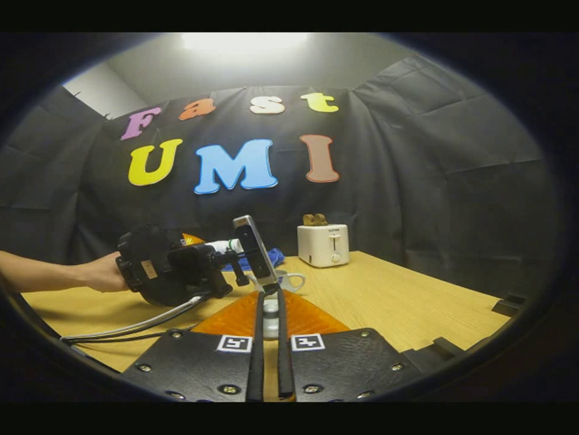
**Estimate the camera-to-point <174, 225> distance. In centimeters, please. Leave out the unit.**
68.3

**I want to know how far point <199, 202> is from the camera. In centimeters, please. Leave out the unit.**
70.2

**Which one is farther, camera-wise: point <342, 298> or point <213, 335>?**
point <342, 298>

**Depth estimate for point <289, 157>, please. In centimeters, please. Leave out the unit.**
76.1

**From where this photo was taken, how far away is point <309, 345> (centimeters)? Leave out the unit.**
5.9

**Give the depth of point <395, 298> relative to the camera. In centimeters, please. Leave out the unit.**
26.6

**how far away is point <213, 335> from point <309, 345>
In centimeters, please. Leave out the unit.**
4.5

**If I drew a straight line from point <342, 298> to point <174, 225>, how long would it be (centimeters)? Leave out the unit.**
72.7

